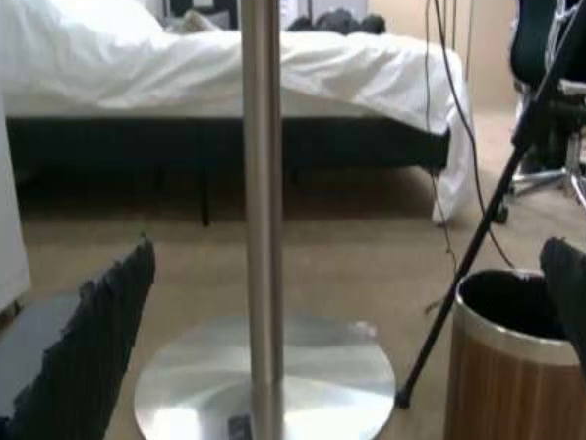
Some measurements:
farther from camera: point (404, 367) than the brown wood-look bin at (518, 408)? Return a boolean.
true
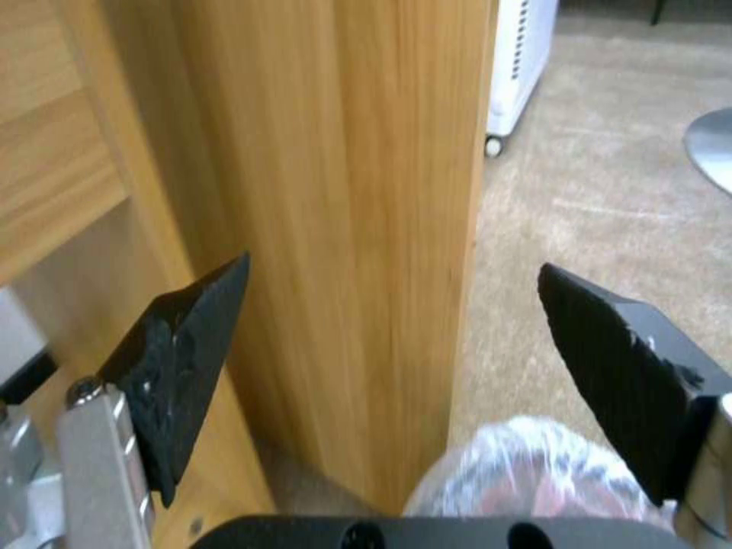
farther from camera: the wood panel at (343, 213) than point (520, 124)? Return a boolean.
false
